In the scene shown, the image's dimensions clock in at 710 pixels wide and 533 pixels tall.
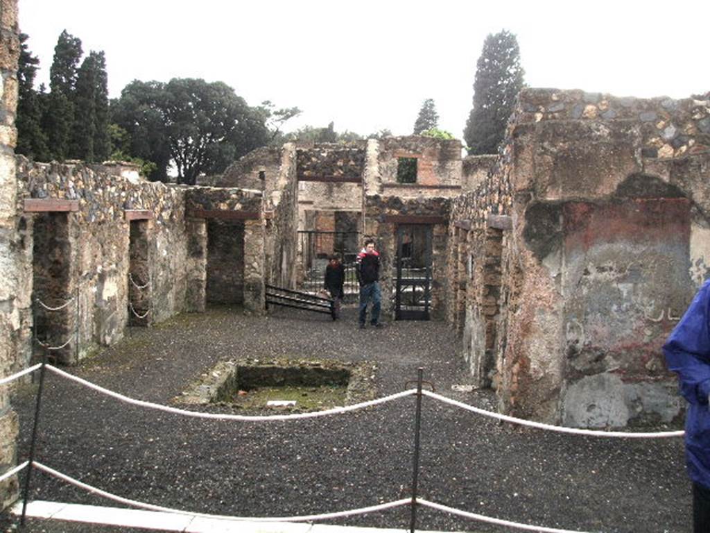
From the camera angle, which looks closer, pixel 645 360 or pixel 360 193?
pixel 645 360

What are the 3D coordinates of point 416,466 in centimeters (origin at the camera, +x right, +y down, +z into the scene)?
(35, 114, 378)

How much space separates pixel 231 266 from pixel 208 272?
565 millimetres

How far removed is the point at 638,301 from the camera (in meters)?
6.09

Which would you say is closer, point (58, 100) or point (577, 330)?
point (577, 330)

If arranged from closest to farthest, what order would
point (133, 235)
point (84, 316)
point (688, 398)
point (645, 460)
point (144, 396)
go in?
point (688, 398) → point (645, 460) → point (144, 396) → point (84, 316) → point (133, 235)

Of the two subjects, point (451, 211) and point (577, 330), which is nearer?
point (577, 330)

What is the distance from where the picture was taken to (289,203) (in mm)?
18234

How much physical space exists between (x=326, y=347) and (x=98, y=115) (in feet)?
91.1

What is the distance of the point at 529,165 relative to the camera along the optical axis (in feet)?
19.7

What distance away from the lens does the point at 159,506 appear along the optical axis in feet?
14.2

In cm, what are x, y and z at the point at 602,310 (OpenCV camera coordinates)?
(229, 41, 611)

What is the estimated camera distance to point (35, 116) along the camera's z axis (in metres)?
26.5

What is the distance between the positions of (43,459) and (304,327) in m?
7.55

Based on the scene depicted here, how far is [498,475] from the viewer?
5059 mm

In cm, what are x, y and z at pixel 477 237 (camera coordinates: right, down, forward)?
(173, -42, 928)

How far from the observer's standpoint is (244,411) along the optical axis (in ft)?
22.3

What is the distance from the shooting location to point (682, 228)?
5992 mm

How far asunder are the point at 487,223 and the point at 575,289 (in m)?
2.09

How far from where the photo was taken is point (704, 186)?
5855 mm

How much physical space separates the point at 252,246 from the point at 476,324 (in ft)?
21.6

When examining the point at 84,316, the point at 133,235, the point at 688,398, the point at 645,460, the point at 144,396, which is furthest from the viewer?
the point at 133,235

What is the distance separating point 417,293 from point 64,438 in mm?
13342
